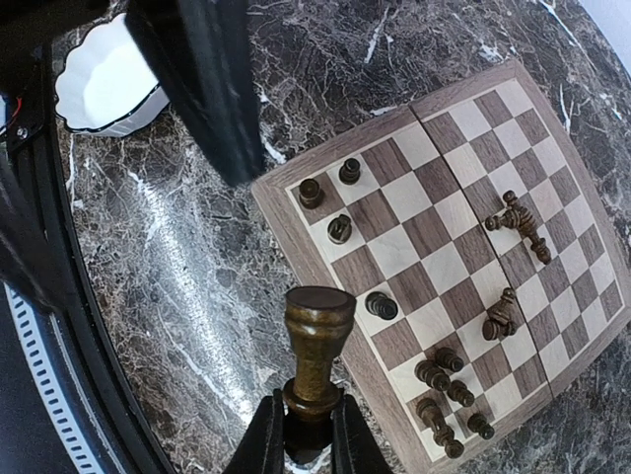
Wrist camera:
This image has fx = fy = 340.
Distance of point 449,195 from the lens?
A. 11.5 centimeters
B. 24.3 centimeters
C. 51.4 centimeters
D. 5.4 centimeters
B. 24.3 centimeters
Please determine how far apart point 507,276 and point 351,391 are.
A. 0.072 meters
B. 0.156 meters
B. 0.156 meters
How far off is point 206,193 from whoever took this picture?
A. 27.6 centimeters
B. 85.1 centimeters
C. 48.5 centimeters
A. 27.6 centimeters
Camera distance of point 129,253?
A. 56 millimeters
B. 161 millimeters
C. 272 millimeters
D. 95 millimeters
C. 272 millimeters
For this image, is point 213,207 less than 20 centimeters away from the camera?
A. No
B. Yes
A. No
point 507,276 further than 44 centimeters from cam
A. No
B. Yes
A. No
